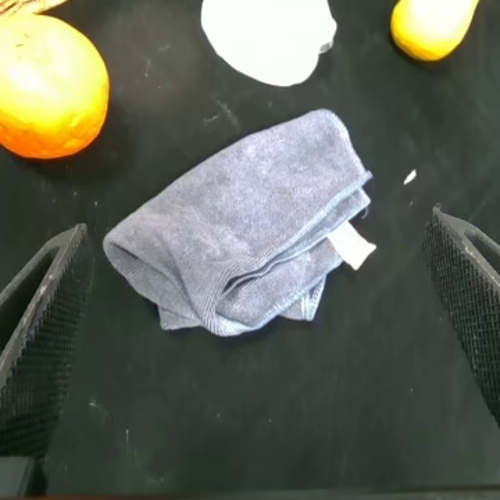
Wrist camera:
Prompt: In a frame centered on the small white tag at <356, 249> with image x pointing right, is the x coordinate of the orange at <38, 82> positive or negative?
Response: negative

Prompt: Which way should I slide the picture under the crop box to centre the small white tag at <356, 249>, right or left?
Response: left

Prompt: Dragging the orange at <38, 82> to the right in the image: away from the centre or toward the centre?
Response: toward the centre

